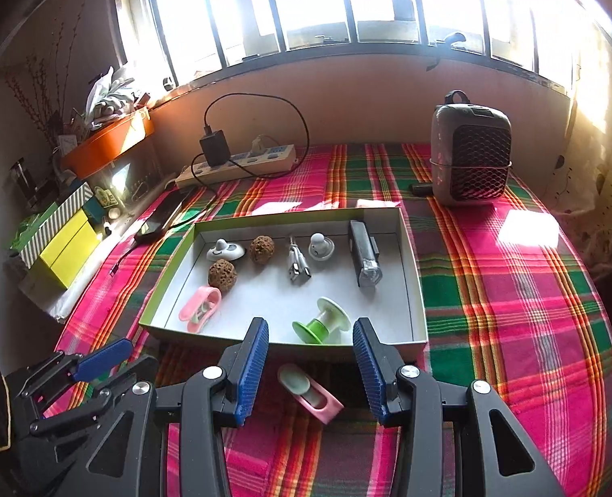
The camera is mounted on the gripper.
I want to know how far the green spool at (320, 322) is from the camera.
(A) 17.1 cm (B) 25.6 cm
(A) 17.1 cm
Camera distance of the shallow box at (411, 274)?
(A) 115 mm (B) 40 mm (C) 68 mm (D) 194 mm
(D) 194 mm
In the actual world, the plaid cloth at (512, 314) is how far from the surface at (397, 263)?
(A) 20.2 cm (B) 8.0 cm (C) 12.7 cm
(C) 12.7 cm
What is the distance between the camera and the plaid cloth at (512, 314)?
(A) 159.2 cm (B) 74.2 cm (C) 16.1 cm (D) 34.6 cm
(C) 16.1 cm
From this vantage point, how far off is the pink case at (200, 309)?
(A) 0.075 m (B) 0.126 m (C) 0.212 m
(C) 0.212 m
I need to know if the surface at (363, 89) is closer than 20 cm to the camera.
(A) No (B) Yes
(A) No
